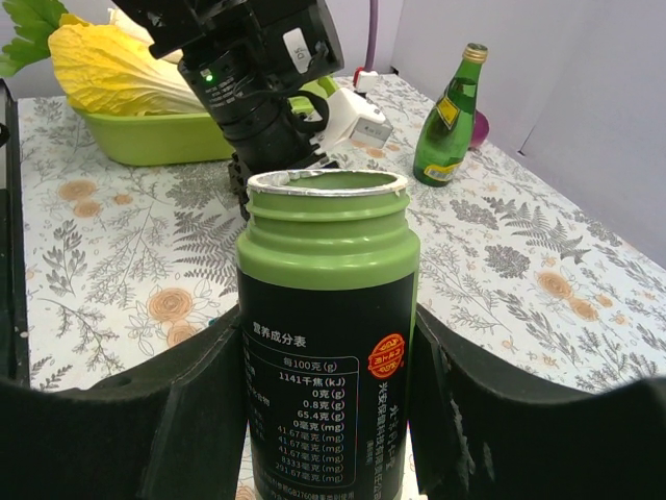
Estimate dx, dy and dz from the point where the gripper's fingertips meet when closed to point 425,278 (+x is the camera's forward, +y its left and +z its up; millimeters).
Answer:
(307, -103, -8)

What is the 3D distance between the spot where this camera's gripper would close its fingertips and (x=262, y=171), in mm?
246

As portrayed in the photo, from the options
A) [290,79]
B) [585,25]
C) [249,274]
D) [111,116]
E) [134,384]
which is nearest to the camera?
[134,384]

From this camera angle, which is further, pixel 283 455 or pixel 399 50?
pixel 399 50

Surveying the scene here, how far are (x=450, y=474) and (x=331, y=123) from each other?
1.083ft

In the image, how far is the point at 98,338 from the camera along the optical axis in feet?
1.137

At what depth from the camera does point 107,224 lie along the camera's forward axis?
0.444 meters

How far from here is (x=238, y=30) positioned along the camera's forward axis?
28.8 centimetres

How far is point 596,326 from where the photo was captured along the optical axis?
441 millimetres

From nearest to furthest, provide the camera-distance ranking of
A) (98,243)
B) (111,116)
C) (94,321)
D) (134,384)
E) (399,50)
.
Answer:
(134,384)
(94,321)
(98,243)
(111,116)
(399,50)

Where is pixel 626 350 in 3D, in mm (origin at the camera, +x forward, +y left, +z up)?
(422, -307, -100)

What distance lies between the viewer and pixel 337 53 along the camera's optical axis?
0.972 feet

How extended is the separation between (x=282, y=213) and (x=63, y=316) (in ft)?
1.166

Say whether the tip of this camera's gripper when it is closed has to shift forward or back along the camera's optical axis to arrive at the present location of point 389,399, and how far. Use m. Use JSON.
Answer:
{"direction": "back", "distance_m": 0.044}

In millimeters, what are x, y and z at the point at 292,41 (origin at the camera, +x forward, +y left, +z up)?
(286, 29, 150)

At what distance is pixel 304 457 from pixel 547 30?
0.729m

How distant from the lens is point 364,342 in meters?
0.095

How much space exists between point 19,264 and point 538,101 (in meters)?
0.736

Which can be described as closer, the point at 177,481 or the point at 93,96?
the point at 177,481

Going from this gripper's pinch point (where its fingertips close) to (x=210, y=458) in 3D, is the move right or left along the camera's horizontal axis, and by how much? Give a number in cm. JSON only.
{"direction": "left", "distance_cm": 2.6}

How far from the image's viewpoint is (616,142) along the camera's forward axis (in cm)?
57.1

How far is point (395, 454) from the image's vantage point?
0.116 metres

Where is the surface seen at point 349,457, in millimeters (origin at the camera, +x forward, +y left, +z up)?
(105, -4, -53)

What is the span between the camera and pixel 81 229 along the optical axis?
43.2 cm

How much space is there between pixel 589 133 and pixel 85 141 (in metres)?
0.719

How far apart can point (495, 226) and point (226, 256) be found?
1.154ft
